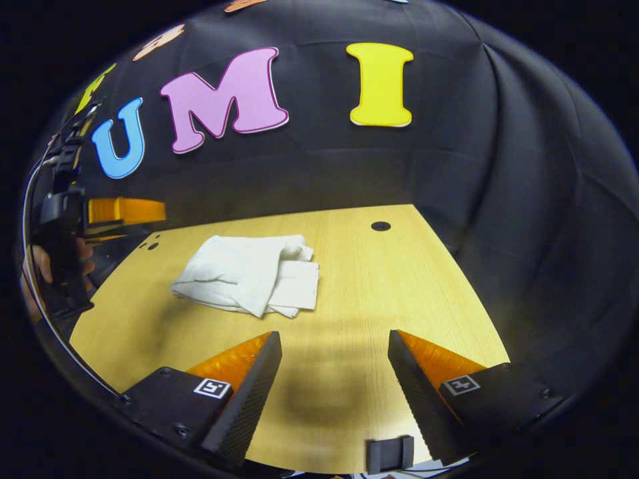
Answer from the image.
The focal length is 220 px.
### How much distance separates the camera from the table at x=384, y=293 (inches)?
roughly 13.9 in

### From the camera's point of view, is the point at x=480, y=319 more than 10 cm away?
yes

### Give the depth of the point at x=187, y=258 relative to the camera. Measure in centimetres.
roughly 55.9 cm

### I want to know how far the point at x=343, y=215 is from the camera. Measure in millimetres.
roughly 644 mm

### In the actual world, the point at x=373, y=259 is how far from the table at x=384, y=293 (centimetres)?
roughly 10.8 cm

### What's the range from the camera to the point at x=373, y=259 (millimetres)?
roughly 442 mm

